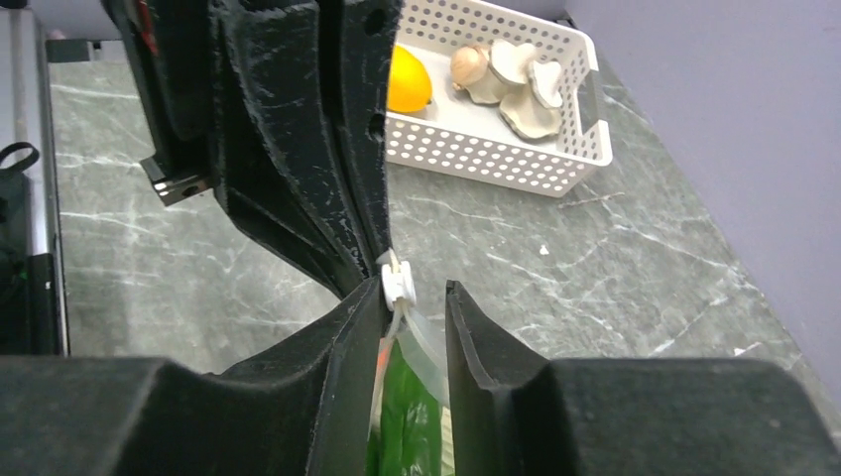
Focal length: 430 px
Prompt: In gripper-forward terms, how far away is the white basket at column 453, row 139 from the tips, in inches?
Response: 10.4 in in the pointing direction.

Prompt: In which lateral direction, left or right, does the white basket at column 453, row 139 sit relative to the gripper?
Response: Right, judging by the image.

